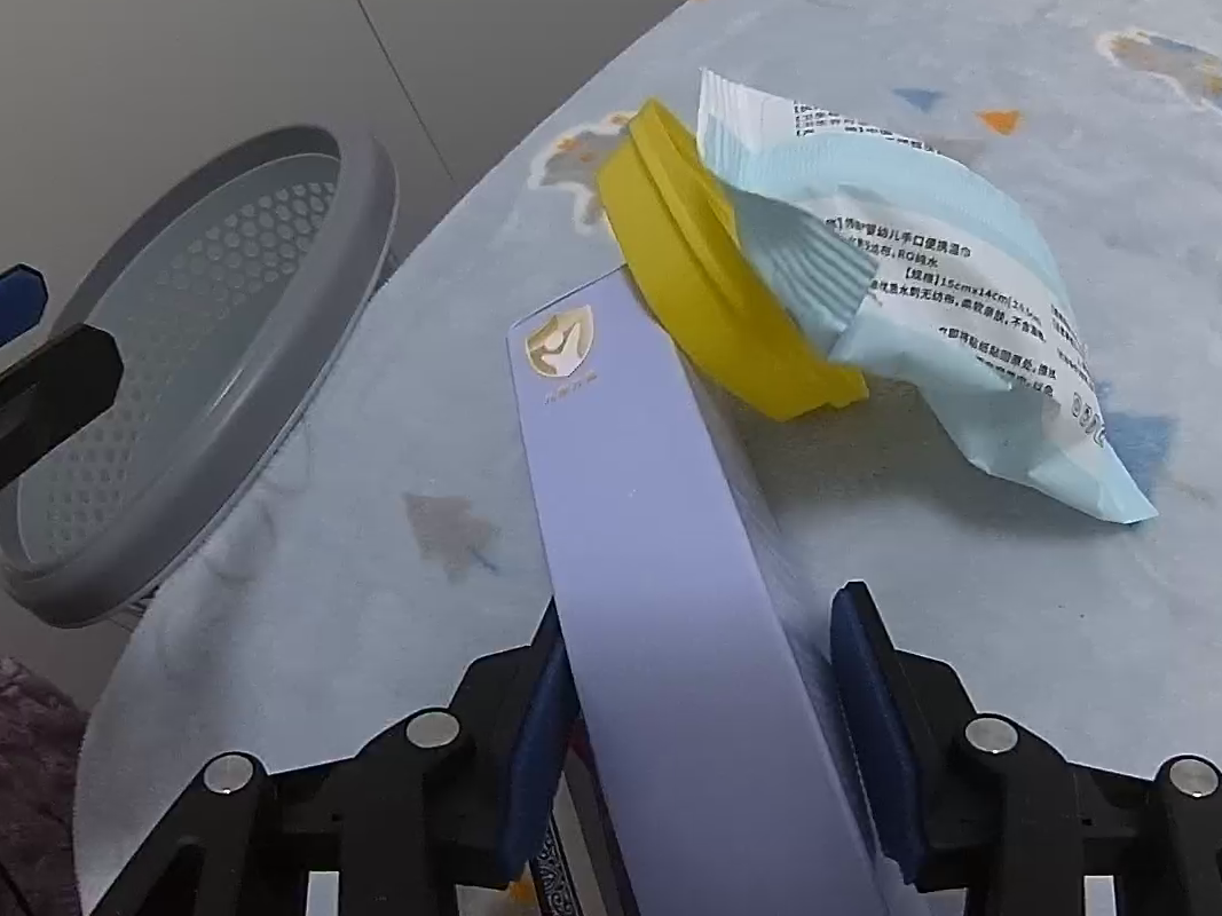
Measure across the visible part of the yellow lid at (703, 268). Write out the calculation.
Actual size ≈ 6.3 cm
Edge pixels: (618, 147), (805, 412)
Apparent size = √((805 − 618)² + (412 − 147)²) = 324 px
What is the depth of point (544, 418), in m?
0.121
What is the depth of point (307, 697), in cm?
14.3
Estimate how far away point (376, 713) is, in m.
0.139
